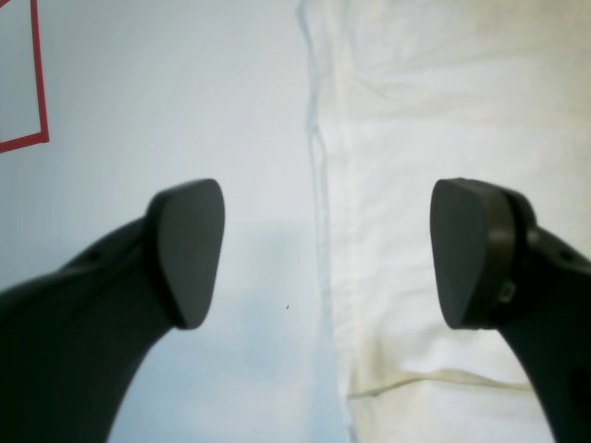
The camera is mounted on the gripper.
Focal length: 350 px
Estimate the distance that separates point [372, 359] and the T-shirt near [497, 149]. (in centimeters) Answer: 14.7 centimeters
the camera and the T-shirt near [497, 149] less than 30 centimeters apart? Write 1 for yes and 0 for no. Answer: 1
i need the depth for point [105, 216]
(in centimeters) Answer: 33.3 centimeters
